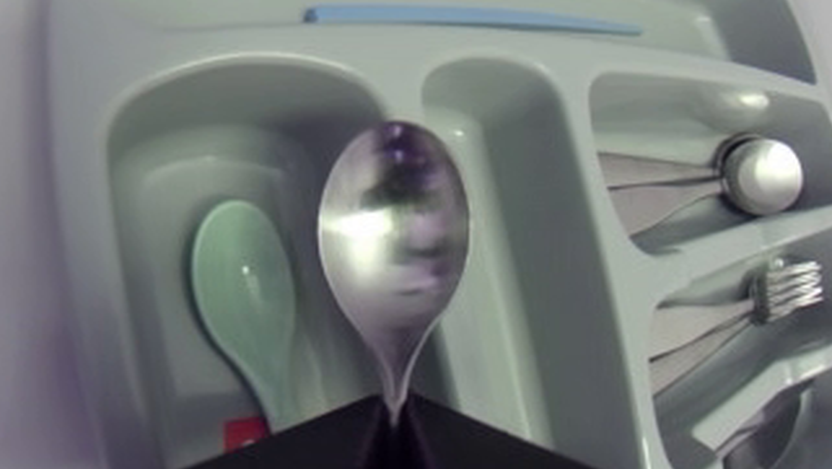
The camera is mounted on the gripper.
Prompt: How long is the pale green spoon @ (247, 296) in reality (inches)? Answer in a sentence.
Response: Along its longest axis, the pale green spoon @ (247, 296) measures 1.6 in.

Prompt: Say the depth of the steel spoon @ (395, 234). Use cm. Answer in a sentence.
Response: Seen from the camera, the steel spoon @ (395, 234) lies at a depth of 10.2 cm.

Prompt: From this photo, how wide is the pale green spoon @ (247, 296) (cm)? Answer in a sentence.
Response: The real width of the pale green spoon @ (247, 296) is roughly 2.3 cm.

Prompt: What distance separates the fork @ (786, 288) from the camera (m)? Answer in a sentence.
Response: In this image, the depth of the fork @ (786, 288) is roughly 0.263 m.

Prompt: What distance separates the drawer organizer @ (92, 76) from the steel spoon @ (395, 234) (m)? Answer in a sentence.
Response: Measured point to point, the drawer organizer @ (92, 76) and the steel spoon @ (395, 234) are 0.064 m apart.

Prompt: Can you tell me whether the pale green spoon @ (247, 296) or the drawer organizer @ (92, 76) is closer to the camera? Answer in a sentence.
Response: Of the two, the pale green spoon @ (247, 296) and the drawer organizer @ (92, 76), the one nearest the camera is the drawer organizer.

